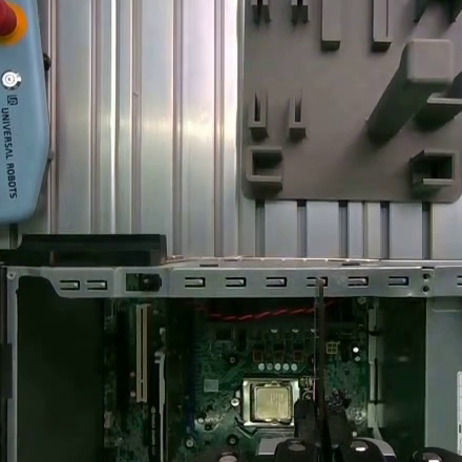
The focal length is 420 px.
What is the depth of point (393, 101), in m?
0.300
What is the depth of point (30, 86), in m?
0.358
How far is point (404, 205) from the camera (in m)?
0.394
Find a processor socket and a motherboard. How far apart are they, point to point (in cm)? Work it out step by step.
Processor socket: at (269, 398), depth: about 37.5 cm
Motherboard: at (206, 374), depth: about 38.0 cm
Difference across the image: about 6.2 cm
Depth difference = 38.0 - 37.5 = 0.5 cm
Straight-line distance = sqrt(difference across the image^2 + depth difference^2) = sqrt(6.2^2 + 0.5^2) = 6.2 cm
